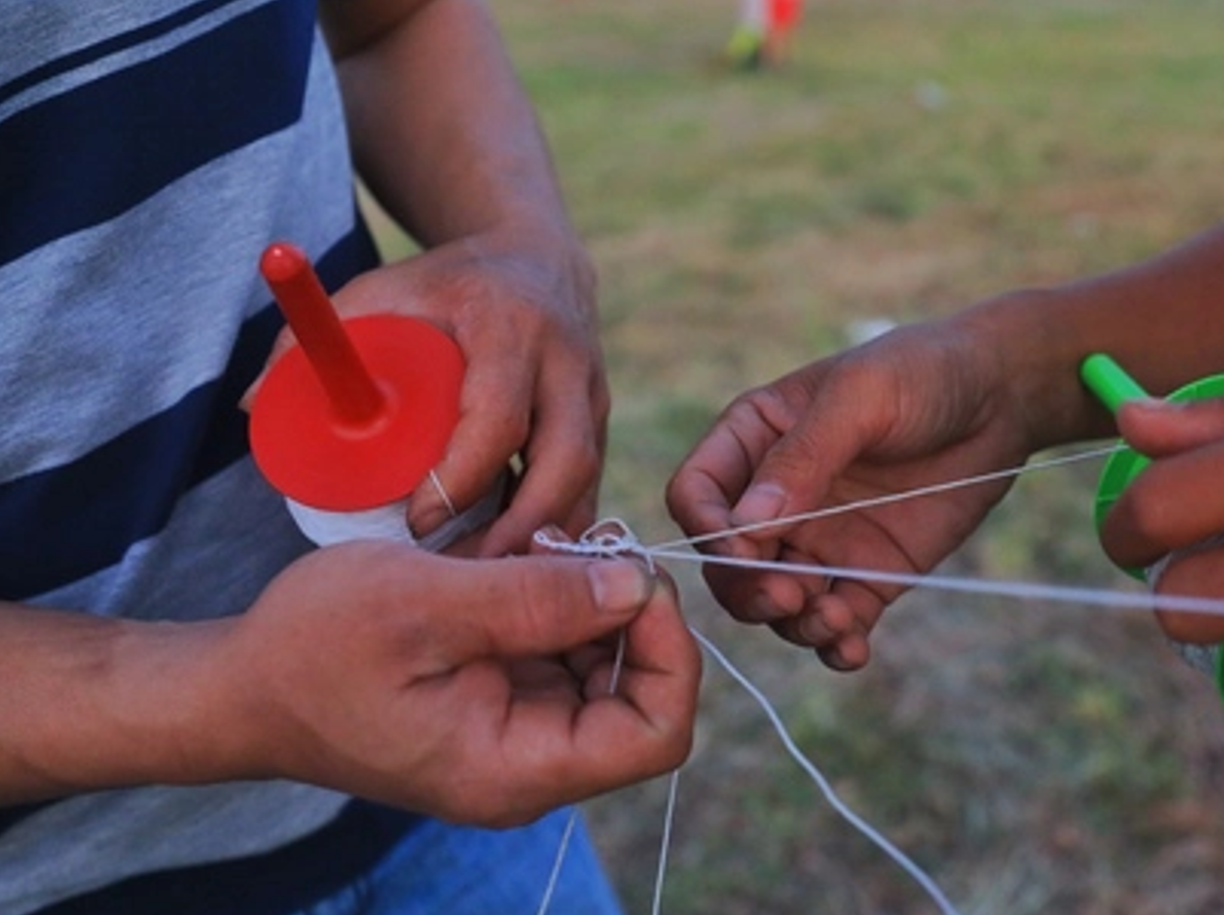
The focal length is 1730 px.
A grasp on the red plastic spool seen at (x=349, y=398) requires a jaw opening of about six centimetres.
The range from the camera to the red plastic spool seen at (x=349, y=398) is forty-three centimetres.
